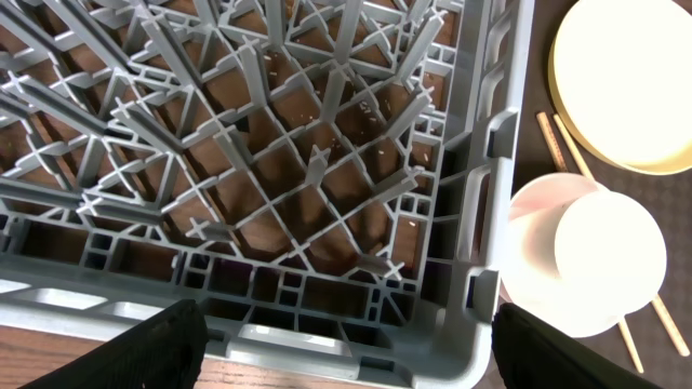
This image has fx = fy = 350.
distance left right from fingers to the grey rack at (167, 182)?
My estimate is 133 millimetres left.
Determine if the end effector, advanced 80 millimetres along its pointing direction, would still be short of the grey rack. Reply YES or NO.
YES.
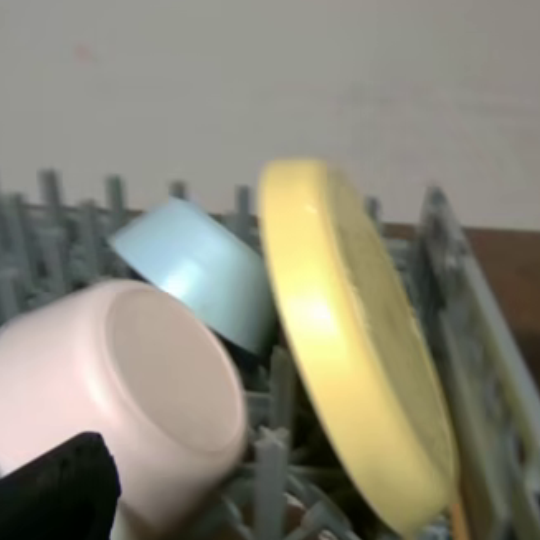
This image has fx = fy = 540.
distance left right from fingers to the yellow plate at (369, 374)?
My estimate is 13 millimetres right.
Determine if the end effector, advanced 40 millimetres along its pointing direction, would still be short of the yellow plate. Reply YES or NO.
YES.
